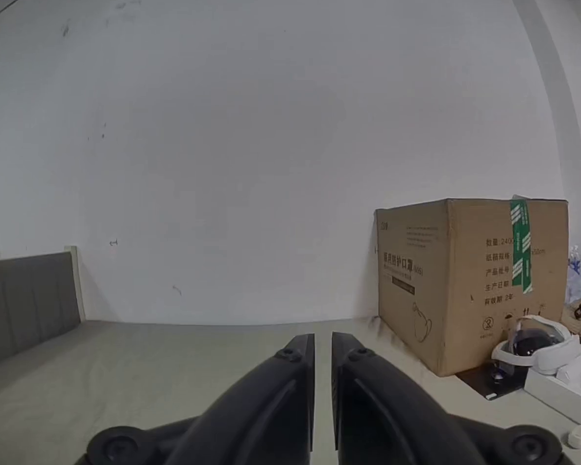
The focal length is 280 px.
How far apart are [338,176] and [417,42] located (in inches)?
37.30

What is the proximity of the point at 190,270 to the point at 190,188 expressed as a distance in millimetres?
366

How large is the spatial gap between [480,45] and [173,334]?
2.338m

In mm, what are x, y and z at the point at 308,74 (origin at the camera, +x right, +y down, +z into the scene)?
(75, -769, 1215)

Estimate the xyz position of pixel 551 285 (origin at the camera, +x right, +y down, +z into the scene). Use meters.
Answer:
(0.831, 0.183, 0.616)

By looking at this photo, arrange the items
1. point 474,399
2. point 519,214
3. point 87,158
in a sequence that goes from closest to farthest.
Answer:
1. point 474,399
2. point 519,214
3. point 87,158

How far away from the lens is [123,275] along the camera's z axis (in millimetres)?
1210

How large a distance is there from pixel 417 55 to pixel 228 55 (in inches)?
39.87

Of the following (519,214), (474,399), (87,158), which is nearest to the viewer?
(474,399)

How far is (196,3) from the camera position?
1.189 meters

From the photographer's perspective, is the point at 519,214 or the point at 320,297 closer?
the point at 519,214

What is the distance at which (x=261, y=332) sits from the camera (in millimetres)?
1118

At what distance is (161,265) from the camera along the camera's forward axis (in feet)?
3.983

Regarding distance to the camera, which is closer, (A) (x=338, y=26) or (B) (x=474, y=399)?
(B) (x=474, y=399)

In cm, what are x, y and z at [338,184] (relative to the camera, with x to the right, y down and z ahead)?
(21.7, -21.5, 123.0)

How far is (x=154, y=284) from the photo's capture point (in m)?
1.215

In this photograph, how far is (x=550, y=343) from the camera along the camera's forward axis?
0.462 meters

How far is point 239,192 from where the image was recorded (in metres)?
1.219

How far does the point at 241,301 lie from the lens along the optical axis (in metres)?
1.226

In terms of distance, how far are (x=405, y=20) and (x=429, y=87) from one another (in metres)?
0.468

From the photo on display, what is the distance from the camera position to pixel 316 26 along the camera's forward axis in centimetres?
120.8

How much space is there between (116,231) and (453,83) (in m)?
1.934
